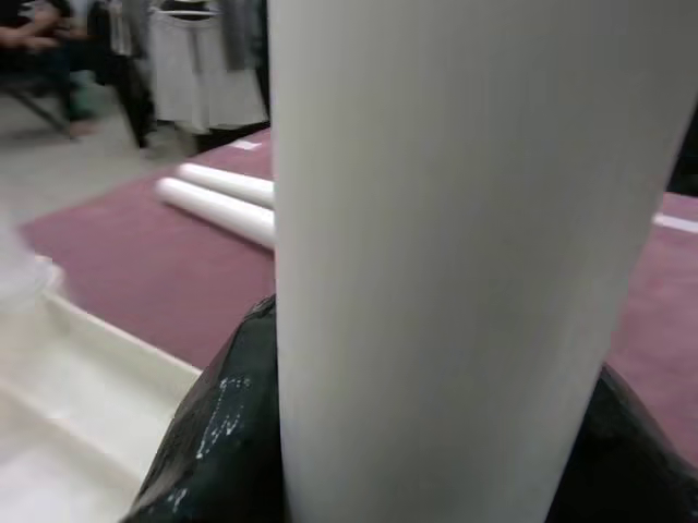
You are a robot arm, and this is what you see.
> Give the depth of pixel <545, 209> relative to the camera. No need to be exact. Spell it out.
six centimetres
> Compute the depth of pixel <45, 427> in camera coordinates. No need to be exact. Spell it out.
twenty-four centimetres
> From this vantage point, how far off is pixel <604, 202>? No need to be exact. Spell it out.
six centimetres
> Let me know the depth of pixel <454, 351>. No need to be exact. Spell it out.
seven centimetres
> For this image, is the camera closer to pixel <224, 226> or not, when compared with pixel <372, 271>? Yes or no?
no
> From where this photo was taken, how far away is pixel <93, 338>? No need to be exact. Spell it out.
twenty-seven centimetres
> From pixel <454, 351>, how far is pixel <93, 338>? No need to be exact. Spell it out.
twenty-seven centimetres
